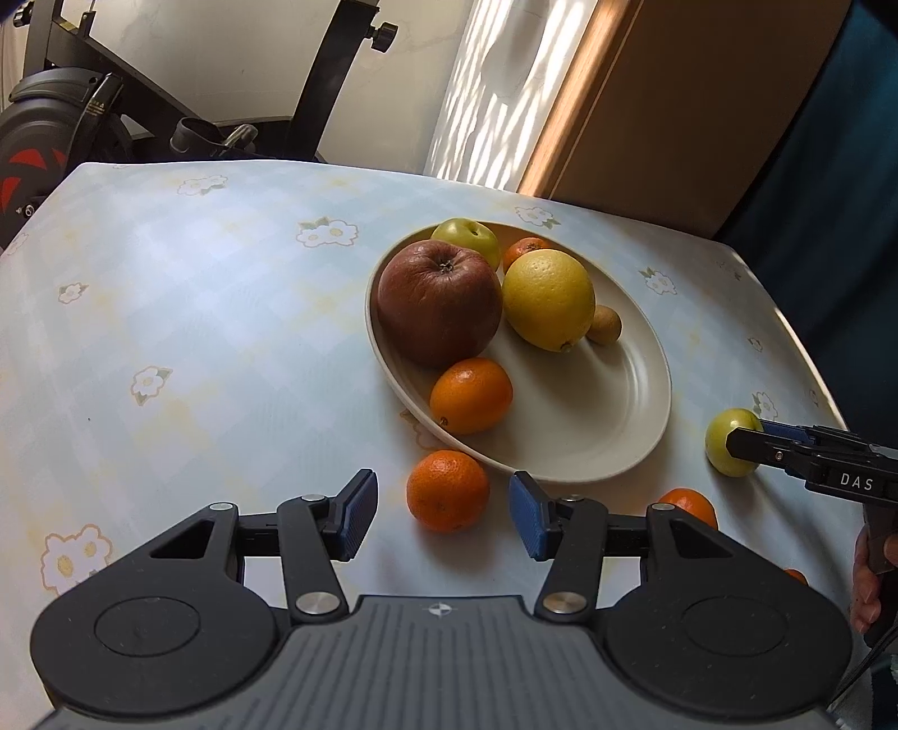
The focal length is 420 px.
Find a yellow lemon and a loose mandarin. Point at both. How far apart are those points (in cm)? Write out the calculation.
Yellow lemon: at (549, 299), depth ≈ 22.2 cm
Loose mandarin: at (448, 490), depth ≈ 16.5 cm
Difference in the image plane ≈ 10.5 cm
Depth difference = 22.2 - 16.5 = 5.7 cm
Distance = sqrt(difference in the image plane^2 + depth difference^2) = sqrt(10.5^2 + 5.7^2) = 11.9 cm
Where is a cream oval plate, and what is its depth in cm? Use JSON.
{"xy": [629, 405], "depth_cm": 25.1}
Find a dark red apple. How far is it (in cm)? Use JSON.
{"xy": [439, 302], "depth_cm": 19.2}
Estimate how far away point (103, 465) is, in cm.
15.2
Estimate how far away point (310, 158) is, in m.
0.655
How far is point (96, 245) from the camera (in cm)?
22.6
